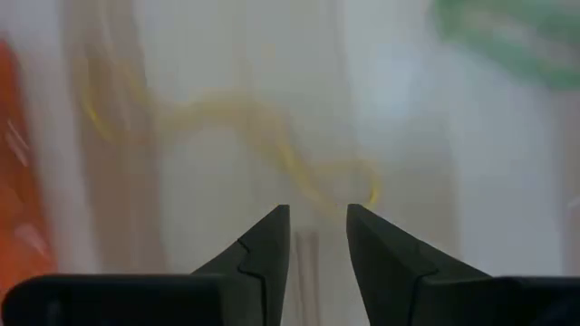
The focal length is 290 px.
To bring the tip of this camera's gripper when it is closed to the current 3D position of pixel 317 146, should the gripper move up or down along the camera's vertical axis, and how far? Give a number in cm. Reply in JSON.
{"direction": "up", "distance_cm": 2.8}

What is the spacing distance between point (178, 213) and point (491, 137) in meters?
0.151

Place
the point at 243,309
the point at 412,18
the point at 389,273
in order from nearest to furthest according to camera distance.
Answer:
the point at 243,309 → the point at 389,273 → the point at 412,18

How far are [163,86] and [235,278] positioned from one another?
128mm

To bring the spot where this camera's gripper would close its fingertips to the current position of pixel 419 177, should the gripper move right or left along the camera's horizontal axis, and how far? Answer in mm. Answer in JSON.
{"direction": "right", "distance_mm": 48}

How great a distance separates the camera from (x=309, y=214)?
0.140 m

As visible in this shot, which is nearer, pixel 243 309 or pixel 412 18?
pixel 243 309

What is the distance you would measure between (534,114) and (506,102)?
0.52 inches

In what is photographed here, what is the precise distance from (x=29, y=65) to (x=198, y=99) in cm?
8.9

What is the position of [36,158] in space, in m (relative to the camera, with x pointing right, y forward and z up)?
(-0.128, 0.147, 0.004)

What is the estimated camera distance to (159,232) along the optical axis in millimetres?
146

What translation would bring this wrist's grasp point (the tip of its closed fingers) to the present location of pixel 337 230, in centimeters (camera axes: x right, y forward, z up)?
(1.1, 3.0, -1.2)

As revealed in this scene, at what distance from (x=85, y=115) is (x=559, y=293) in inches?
7.08

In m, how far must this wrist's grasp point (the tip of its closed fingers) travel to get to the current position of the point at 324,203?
0.031

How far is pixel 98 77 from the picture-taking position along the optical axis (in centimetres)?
14.5

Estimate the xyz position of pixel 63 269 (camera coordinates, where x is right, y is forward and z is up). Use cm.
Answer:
(-11.8, 15.1, -5.4)

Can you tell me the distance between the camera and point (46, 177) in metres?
0.149

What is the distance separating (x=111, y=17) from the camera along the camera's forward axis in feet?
0.469

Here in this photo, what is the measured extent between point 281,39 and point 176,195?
90 mm

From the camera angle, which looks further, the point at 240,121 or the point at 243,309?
the point at 240,121

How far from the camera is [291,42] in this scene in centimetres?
13.7

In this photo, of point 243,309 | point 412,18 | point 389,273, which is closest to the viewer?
point 243,309

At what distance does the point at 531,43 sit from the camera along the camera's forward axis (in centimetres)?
12.8

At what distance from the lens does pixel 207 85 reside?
5.55 inches

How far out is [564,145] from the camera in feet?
0.425

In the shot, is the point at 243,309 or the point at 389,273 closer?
the point at 243,309

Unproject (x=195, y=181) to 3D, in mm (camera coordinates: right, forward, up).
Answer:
(-47, 144, -8)
